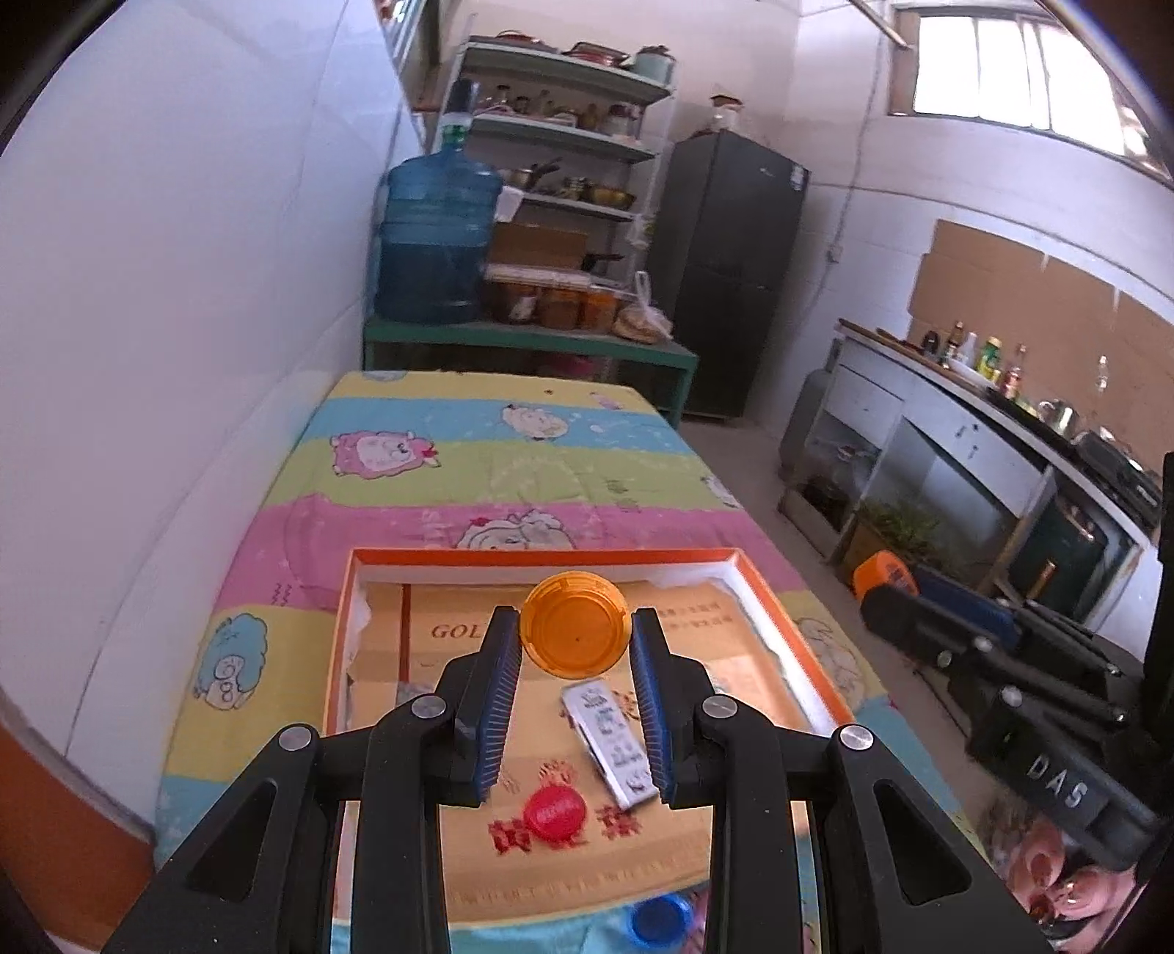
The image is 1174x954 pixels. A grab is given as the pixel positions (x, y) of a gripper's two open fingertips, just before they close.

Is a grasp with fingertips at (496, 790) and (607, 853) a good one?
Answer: Yes

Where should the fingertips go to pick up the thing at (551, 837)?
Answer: [[508, 793], [602, 838]]

